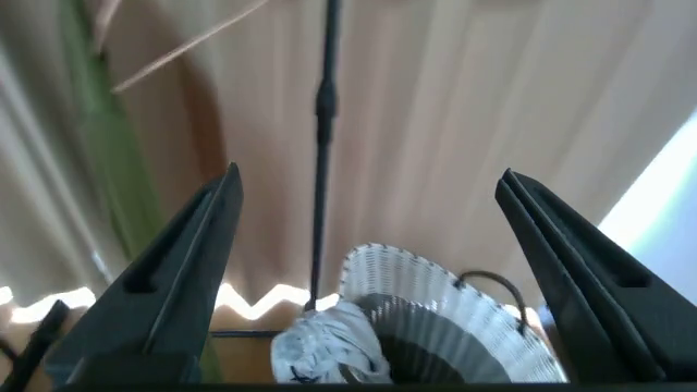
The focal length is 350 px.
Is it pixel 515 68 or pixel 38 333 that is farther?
pixel 38 333

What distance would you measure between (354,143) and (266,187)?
239 mm

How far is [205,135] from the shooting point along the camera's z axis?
2.417 feet

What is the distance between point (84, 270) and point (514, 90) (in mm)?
1155

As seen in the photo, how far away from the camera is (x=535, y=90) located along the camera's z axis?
0.767 m

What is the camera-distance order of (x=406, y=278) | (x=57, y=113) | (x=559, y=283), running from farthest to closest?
(x=406, y=278)
(x=57, y=113)
(x=559, y=283)

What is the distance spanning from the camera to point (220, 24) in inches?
23.77

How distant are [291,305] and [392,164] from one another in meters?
0.578

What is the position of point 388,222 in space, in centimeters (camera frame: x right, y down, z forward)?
(12.3, 6.9, 102.9)

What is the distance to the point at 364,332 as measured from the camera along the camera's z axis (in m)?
0.615

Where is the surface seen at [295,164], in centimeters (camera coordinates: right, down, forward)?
(-11.7, -7.9, 82.8)

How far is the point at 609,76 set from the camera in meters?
0.735

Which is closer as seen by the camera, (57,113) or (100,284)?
(57,113)

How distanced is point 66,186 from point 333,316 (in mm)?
653

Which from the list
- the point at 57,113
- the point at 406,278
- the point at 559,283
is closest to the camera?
the point at 559,283

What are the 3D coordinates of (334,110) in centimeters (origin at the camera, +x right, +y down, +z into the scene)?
(-2.0, -16.4, 66.0)

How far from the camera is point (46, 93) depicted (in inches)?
24.69

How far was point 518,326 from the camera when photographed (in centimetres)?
68.3

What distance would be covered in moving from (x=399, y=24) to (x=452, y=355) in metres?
0.752

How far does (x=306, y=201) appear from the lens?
2.983 ft

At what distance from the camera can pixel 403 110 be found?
78.7 cm

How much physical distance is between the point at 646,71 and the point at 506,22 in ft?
1.025

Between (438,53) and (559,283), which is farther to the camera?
(438,53)
